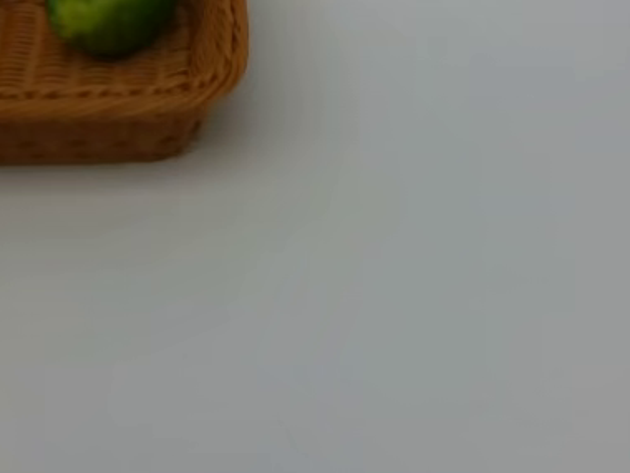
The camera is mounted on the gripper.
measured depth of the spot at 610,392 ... 45 centimetres
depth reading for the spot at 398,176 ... 55 centimetres
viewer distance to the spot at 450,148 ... 57 centimetres
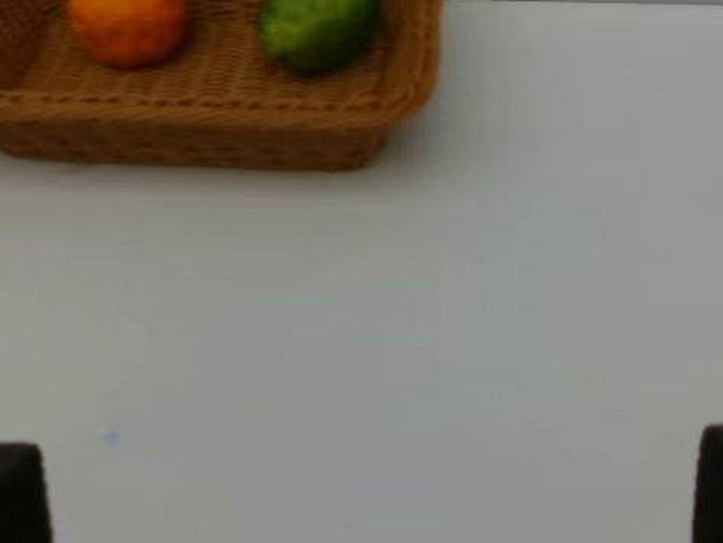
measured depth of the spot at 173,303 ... 48 centimetres
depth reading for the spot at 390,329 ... 47 centimetres
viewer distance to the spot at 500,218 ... 51 centimetres
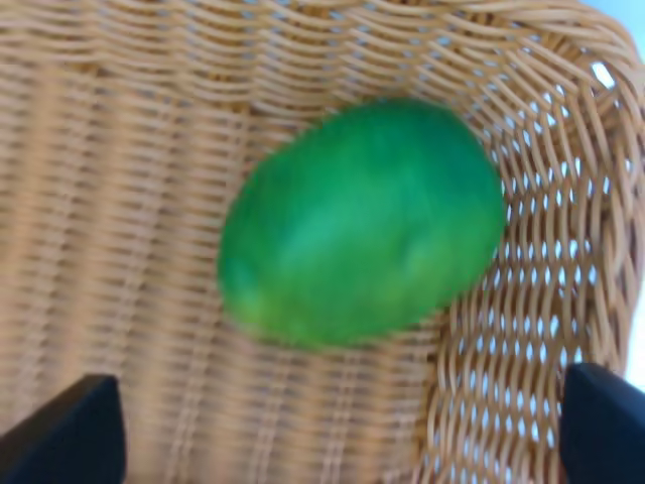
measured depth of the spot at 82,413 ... 10 centimetres
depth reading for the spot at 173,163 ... 22 centimetres
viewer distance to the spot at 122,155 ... 22 centimetres
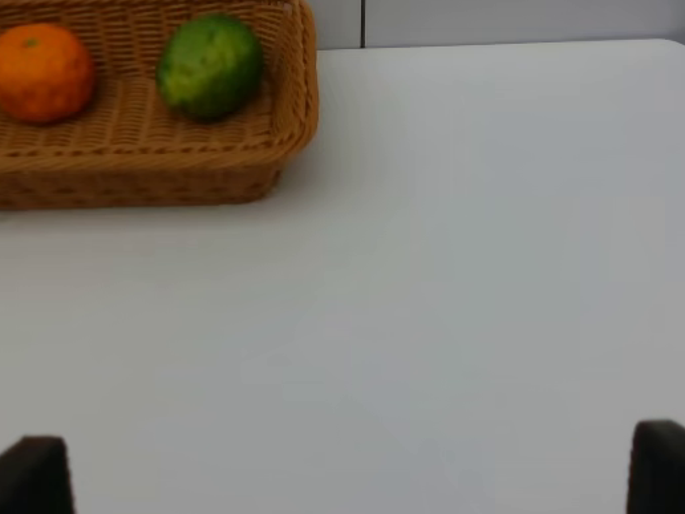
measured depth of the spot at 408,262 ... 52 centimetres
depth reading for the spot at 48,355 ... 46 centimetres
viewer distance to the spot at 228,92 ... 57 centimetres
